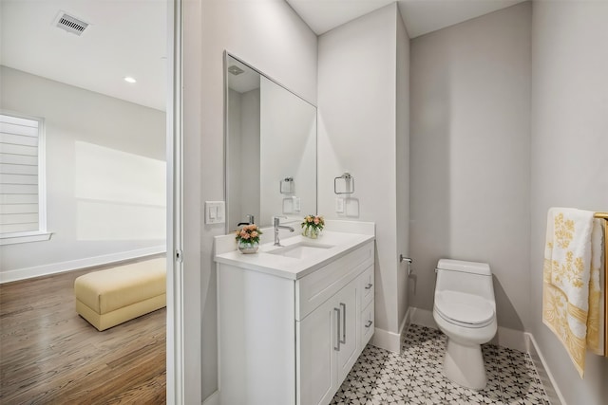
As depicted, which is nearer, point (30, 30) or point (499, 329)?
point (499, 329)

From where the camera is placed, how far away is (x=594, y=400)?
104 cm

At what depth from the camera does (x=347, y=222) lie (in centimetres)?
217

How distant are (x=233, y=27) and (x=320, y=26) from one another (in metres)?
1.06

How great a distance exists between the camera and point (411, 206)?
246cm

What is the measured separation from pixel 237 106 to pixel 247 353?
139cm

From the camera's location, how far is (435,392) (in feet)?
5.12

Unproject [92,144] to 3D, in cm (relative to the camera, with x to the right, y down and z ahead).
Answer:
(-335, -92, 404)

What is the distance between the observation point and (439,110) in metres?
2.31

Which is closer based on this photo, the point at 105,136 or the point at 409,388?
the point at 409,388

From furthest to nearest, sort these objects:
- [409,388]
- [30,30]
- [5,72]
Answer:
[5,72] → [30,30] → [409,388]

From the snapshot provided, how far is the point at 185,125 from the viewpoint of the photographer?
1.23m

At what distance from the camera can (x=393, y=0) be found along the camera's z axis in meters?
1.96

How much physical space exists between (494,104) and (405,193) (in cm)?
101

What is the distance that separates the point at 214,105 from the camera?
55.1 inches

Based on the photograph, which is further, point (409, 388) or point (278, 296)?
point (409, 388)

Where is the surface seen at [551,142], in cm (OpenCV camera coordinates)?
(152, -37, 157)

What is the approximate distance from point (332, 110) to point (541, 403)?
2.42 metres

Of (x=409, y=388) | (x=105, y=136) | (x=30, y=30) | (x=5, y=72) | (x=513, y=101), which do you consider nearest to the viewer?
(x=409, y=388)

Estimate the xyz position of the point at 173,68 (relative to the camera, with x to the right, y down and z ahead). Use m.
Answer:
(-0.63, -0.64, 1.22)

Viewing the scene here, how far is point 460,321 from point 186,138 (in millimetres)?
1928

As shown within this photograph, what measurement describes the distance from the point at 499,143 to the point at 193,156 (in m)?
2.33

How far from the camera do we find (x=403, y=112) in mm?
2160
